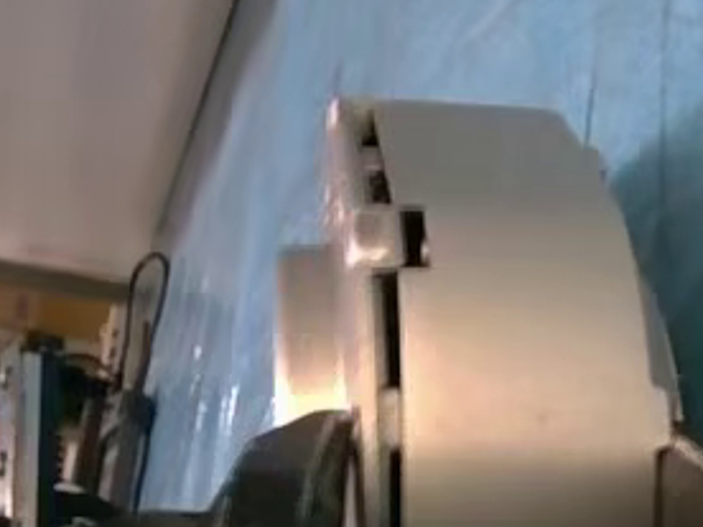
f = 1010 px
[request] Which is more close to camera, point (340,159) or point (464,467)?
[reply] point (464,467)
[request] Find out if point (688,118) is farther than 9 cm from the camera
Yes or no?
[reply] yes
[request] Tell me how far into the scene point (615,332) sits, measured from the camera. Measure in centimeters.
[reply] approximately 9.5 cm
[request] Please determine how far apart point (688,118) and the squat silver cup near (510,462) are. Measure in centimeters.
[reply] approximately 7.2 cm
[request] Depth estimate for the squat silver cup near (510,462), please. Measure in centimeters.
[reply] approximately 8.9 cm
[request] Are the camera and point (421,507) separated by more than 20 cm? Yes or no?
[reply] no
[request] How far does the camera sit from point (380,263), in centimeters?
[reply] approximately 9.6 cm
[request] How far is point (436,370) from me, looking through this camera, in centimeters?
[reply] approximately 9.2 cm
